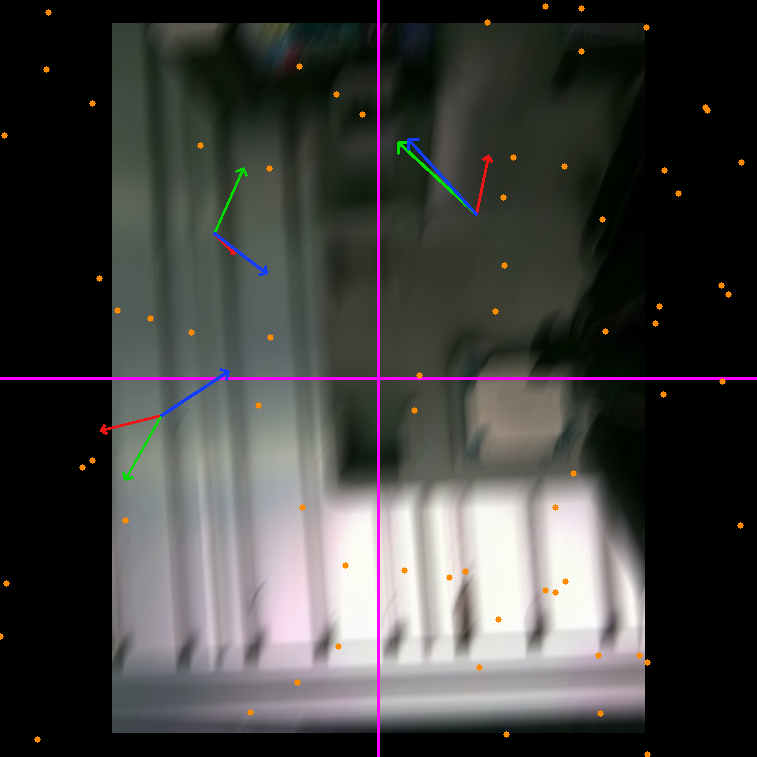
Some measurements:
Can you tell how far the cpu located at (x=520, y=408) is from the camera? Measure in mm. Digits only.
224
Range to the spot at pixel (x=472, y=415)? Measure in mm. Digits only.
227
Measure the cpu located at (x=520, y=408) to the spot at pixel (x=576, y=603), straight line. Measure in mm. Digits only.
117
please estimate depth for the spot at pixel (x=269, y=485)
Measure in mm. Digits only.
250
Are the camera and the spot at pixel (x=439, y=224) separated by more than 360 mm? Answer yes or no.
no
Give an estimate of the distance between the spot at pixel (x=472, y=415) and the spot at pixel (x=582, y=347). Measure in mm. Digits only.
110
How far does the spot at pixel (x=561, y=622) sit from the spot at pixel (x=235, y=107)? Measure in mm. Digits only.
345
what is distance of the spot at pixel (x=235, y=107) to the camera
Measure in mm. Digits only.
252
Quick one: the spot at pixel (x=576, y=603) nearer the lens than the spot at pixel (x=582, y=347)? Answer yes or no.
no
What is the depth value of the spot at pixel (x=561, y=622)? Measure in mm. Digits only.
240
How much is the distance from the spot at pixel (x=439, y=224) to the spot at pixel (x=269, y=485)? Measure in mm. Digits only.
172
